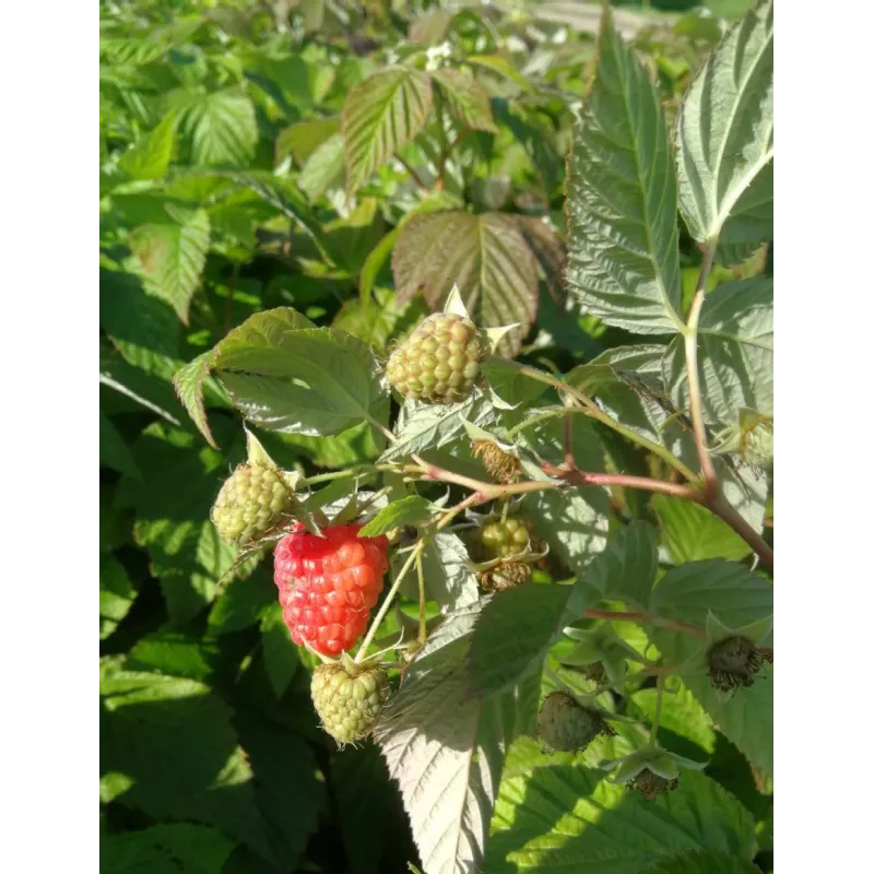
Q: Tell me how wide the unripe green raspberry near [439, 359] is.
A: 18 millimeters
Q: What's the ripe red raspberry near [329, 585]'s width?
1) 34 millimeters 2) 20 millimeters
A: 2
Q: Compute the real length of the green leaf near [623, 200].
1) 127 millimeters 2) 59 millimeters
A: 2
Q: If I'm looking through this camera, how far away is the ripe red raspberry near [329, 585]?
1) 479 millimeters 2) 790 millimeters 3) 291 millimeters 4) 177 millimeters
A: 3
